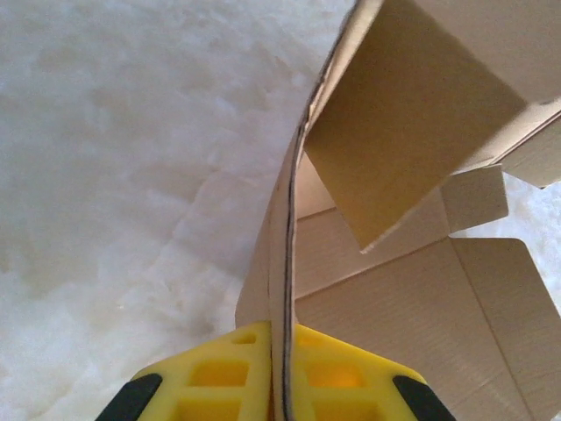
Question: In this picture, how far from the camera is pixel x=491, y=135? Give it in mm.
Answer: 68

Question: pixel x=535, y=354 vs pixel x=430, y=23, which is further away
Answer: pixel x=535, y=354

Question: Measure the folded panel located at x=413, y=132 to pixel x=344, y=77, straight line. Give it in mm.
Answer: 25

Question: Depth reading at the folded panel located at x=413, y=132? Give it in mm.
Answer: 84

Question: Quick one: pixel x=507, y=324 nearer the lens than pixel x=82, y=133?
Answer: no

